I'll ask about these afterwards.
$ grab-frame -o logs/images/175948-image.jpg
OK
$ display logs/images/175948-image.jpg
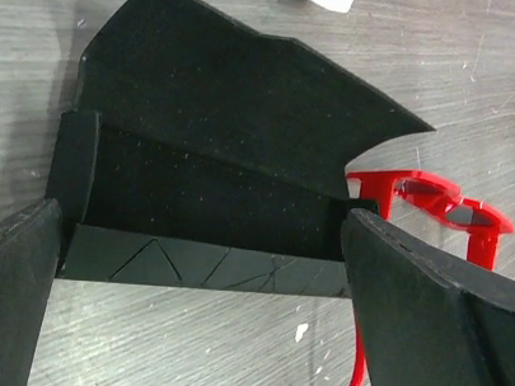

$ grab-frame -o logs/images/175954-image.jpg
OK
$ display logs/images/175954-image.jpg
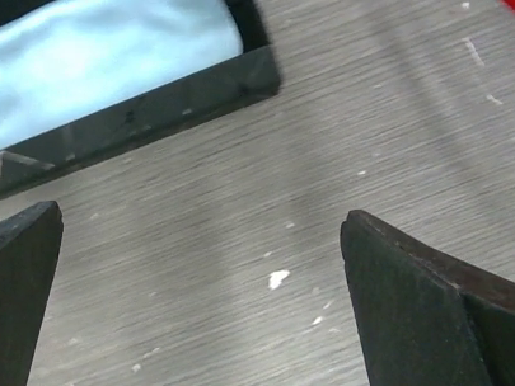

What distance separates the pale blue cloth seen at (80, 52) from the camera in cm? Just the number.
24
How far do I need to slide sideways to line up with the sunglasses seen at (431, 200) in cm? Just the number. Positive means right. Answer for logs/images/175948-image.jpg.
+14
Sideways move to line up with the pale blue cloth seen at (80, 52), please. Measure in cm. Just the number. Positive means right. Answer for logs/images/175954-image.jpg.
-6
